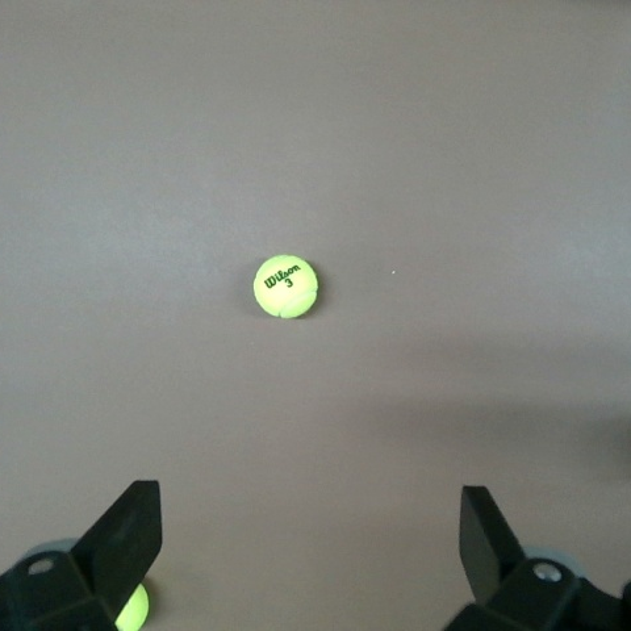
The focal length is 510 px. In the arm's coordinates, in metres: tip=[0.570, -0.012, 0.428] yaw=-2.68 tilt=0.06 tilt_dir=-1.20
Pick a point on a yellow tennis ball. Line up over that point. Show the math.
Yellow tennis ball: at (284, 281)
Going straight down, the gripper lands at: (333, 365)
Gap right in the picture: about -0.048 m
Gap up in the picture: about 0.094 m
Picture right, in the arm's axes = (cos(yaw), sin(yaw)) = (cos(-2.68), sin(-2.68)) = (-0.895, -0.445)
Picture up, in the arm's axes = (-sin(yaw), cos(yaw)) = (0.445, -0.895)
Move = gap right * picture right + gap up * picture up = -0.048 * (-0.895, -0.445) + 0.094 * (0.445, -0.895) = (0.085, -0.063) m
Goal = tip + move = (0.570, -0.012) + (0.085, -0.063) = (0.655, -0.075) m
Length of the move = sqrt(0.085^2 + (-0.063)^2) = 0.106 m
Already lined up (within 0.02 m)? 0.106 >= 0.02, so no
